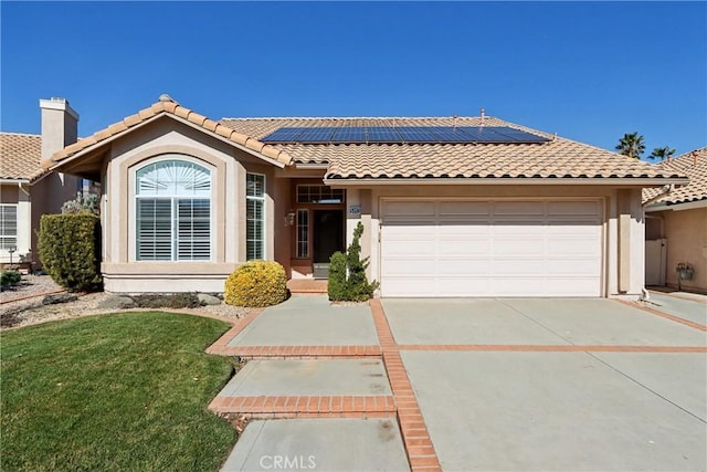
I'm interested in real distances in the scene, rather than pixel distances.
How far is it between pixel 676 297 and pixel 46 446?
14.3 meters

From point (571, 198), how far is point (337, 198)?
7.07 metres

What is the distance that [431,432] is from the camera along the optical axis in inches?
144

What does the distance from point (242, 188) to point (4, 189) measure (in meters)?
12.5

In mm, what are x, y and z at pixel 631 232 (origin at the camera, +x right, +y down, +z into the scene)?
(7340, -88, 9531)

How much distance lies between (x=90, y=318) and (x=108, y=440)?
4.99 m

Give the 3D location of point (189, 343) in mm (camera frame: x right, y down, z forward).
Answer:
(-2748, 1795, 6043)

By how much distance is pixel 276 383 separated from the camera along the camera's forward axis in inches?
189

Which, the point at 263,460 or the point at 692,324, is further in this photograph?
the point at 692,324

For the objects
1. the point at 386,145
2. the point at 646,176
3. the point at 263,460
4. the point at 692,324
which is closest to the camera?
the point at 263,460

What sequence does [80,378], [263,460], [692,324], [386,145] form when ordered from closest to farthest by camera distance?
[263,460] < [80,378] < [692,324] < [386,145]

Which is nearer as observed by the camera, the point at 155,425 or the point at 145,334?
the point at 155,425

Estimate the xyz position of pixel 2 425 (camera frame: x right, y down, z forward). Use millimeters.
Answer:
(-3604, 1941, 3707)

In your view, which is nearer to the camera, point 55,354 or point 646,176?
point 55,354

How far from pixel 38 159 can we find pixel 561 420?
71.6ft

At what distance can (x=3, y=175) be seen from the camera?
14664mm

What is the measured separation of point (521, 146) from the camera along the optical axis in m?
12.2

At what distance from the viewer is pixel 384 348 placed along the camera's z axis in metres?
5.86

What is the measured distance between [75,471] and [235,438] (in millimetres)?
1331

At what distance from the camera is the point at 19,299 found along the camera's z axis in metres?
9.45

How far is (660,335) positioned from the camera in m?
6.79

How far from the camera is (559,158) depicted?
10.4 m

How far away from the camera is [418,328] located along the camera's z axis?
7.05 metres
